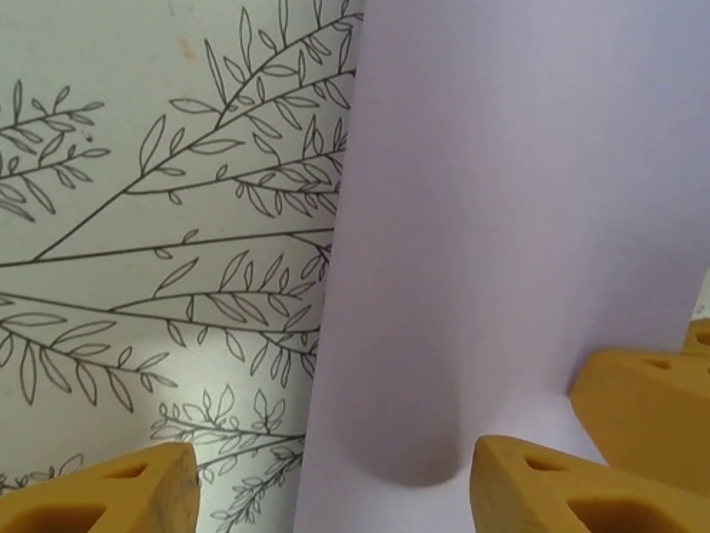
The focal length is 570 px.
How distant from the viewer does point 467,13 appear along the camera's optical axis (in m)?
0.095

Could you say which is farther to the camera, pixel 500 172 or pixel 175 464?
pixel 500 172

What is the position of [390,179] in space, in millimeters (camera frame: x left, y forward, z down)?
(-6, 101, -16)

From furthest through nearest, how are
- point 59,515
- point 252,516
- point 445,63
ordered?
point 252,516, point 445,63, point 59,515

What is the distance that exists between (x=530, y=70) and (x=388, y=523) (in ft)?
0.313

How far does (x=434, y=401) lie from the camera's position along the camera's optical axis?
11.5 cm

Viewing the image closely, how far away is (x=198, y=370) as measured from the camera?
0.101m

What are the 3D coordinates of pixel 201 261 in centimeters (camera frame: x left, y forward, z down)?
(2.6, 9.5, -0.1)

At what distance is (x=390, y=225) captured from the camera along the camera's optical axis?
0.340ft

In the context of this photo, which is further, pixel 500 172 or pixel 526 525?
pixel 500 172

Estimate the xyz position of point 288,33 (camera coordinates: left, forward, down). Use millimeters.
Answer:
(11, 92, -39)

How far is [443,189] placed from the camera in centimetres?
10.3

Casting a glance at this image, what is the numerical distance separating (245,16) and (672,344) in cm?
11.8

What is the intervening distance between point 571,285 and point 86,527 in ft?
0.331

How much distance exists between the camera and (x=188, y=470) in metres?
0.089

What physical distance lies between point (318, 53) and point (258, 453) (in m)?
0.078

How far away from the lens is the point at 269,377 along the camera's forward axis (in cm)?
11.0

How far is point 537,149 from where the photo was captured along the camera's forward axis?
4.25 inches

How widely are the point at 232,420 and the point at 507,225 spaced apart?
65 mm

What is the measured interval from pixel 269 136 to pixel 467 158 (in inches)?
1.41

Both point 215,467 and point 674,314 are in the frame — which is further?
point 674,314

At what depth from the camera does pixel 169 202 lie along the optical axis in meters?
0.089

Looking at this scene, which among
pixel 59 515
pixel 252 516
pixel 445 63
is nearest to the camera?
pixel 59 515
